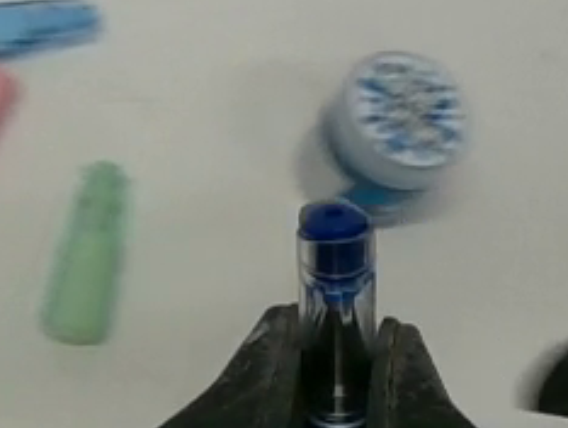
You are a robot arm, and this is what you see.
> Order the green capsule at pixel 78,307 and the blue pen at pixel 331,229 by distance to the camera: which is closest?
blue pen
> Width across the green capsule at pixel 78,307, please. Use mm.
25
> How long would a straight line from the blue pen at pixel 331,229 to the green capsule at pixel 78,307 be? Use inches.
12.3
